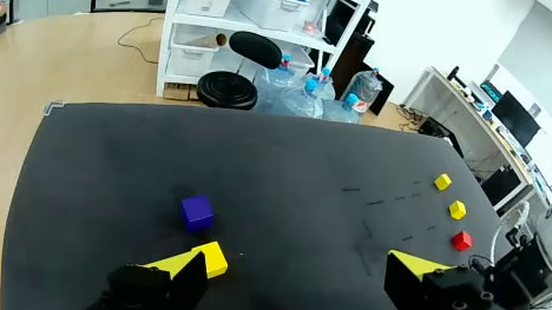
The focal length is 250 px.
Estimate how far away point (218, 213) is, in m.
0.298
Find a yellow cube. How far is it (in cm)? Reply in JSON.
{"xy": [458, 211], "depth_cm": 49.6}
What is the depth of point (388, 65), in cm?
250.8
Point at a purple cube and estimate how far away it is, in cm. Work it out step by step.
Pixel: (196, 208)
Opposite edges: (193, 196), (201, 229)
Span in pixels = sqrt((201 - 193)^2 + (229 - 196)^2) = 34 px
Physical span: about 3.8 cm
Distance = focal length * physical span / span in pixels = 250 * 3.8 / 34 = 27.9 cm
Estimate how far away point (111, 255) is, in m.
0.203
